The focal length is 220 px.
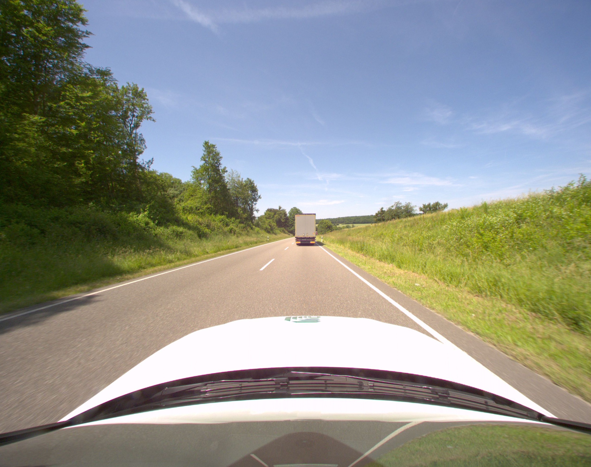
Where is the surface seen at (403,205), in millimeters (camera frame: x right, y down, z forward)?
(34978, -8890, 74328)

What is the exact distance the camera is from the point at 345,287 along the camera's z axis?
6.15 m

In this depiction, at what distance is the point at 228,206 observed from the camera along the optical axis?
5880 cm

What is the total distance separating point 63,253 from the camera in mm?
9744

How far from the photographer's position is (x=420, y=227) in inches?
651

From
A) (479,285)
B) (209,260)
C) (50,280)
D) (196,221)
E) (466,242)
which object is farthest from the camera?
(196,221)

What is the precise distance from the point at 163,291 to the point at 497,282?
8.31 meters

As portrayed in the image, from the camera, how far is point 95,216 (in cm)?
1415

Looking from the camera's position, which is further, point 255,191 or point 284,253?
point 255,191

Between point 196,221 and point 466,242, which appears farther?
point 196,221

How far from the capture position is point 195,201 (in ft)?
141

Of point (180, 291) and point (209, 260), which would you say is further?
point (209, 260)

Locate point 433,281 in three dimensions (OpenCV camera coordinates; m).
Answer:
(4.16, 1.53, 6.88)

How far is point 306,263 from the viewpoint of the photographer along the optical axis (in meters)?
11.4

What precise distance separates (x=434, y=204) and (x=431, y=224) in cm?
6110

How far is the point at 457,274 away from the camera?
635 cm

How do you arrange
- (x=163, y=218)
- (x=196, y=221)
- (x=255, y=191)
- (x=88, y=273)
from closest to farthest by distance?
(x=88, y=273)
(x=163, y=218)
(x=196, y=221)
(x=255, y=191)

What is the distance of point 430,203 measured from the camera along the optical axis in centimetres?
6946

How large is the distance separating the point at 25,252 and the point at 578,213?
20.1 metres

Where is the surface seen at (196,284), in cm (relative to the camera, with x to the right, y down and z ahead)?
(-320, 158, 685)

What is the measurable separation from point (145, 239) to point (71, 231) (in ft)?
15.9

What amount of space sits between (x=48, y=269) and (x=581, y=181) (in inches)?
890

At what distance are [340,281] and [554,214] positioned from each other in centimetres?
769
